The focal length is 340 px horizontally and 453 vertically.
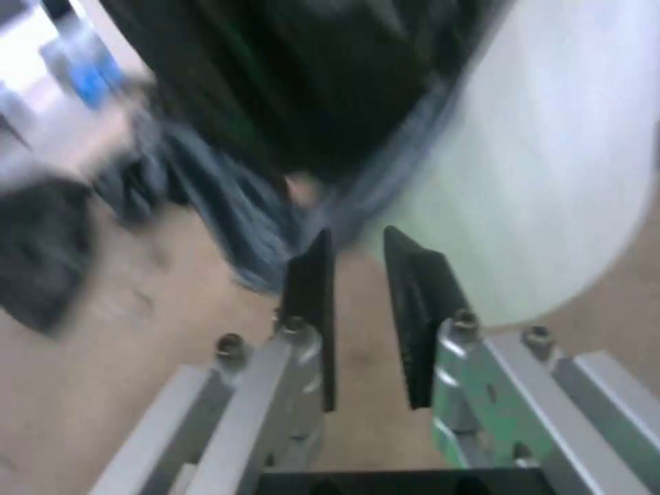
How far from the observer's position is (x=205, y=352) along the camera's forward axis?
0.581 meters

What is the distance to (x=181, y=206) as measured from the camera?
2.830ft

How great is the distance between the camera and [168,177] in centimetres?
84.1

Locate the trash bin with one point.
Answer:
[549, 171]
